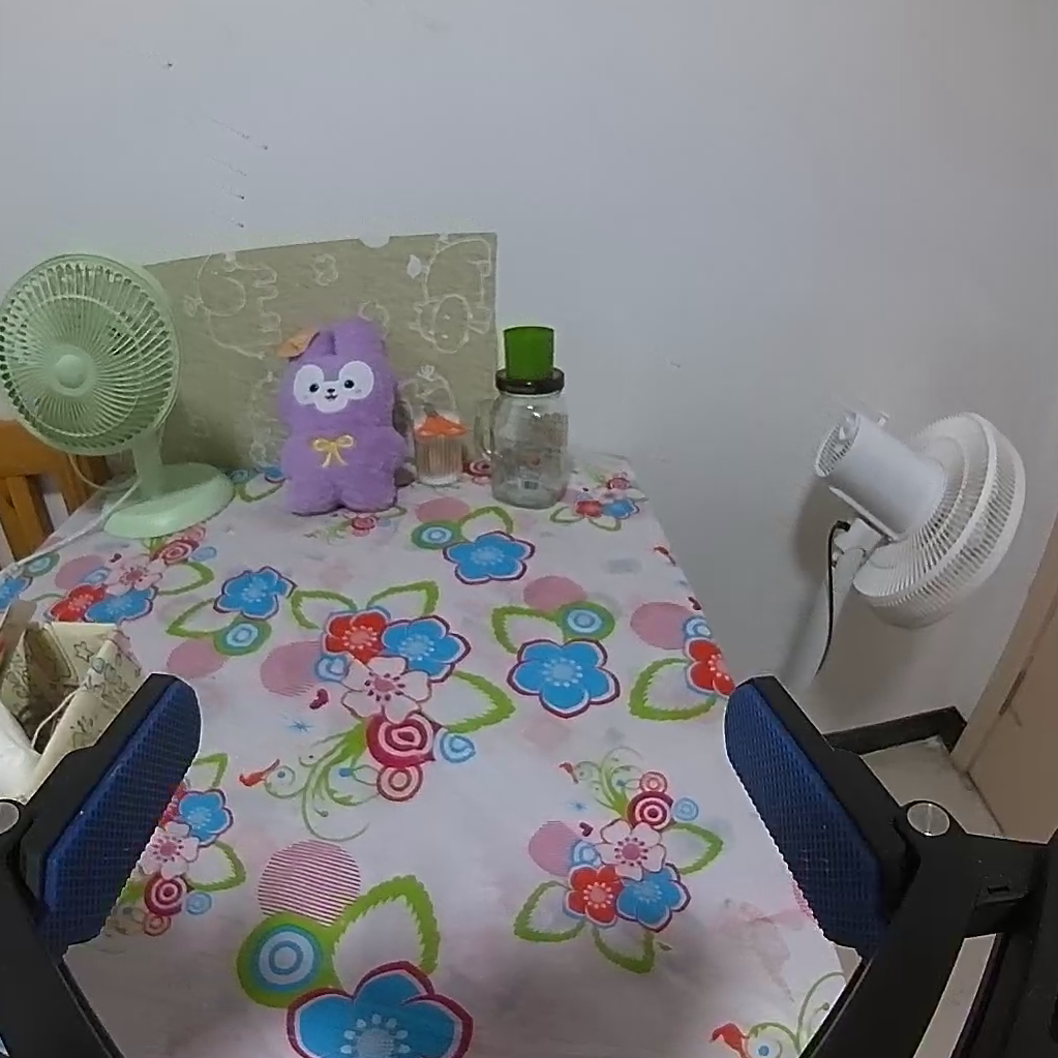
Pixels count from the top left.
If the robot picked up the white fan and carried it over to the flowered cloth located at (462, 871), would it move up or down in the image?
down
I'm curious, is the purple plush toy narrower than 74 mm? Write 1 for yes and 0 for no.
0
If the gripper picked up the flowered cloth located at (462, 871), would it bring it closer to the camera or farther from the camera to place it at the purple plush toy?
farther
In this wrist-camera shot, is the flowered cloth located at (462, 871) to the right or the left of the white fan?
left
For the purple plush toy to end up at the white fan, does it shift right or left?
right
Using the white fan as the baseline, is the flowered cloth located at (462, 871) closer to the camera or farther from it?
closer
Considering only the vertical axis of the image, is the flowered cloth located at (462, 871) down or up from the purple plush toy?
down
